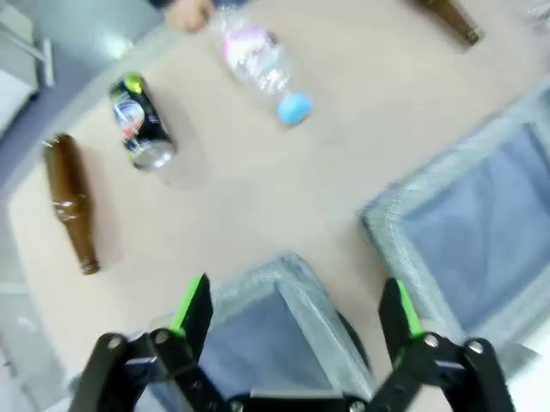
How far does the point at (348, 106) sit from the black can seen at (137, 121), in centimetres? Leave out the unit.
24
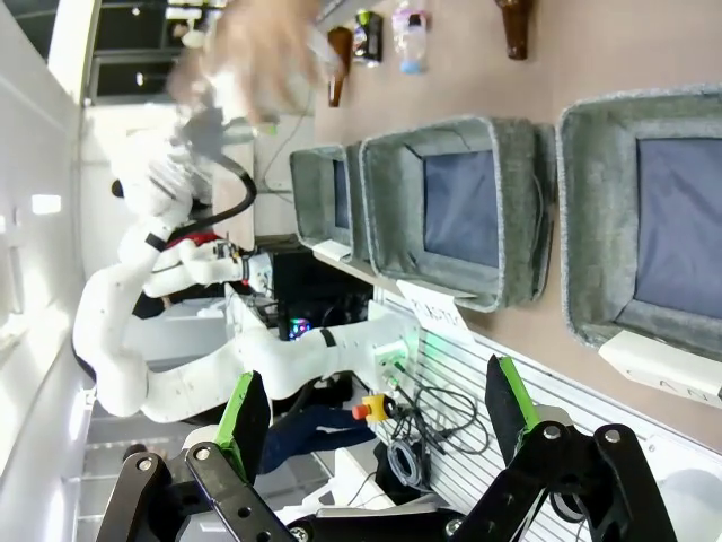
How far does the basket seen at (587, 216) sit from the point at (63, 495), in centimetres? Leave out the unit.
377
